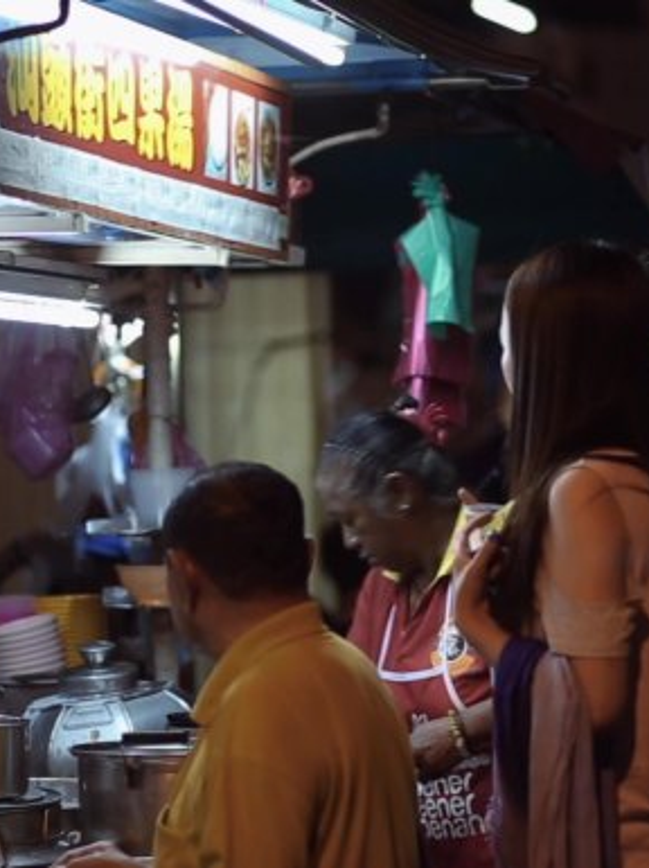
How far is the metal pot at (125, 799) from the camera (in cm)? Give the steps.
Endpoints: (134, 733), (134, 855)
Actual span ≈ 26.2 cm
Apparent span = 855 − 733 = 122 px
Focal length ≈ 2380 px
Depth = focal length × actual span ÷ apparent span = 2380 × 26.2 ÷ 122 = 511.1 cm
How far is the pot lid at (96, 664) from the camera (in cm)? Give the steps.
Endpoints: (63, 676), (137, 676)
Actual span ≈ 20.5 cm
Apparent span = 137 − 63 = 74 px
Depth = focal length × actual span ÷ apparent span = 2380 × 20.5 ÷ 74 = 659.3 cm
